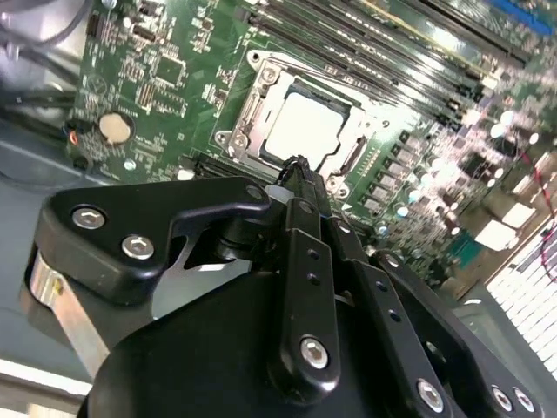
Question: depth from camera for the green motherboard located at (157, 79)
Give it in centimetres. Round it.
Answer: 22

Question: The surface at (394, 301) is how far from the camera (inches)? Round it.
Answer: 4

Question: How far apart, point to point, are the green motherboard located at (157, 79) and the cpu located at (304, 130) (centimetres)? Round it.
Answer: 10

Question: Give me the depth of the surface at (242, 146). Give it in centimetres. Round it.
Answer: 23

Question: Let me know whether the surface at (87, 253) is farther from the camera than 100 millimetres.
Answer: no

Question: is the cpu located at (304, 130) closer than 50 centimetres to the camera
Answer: yes

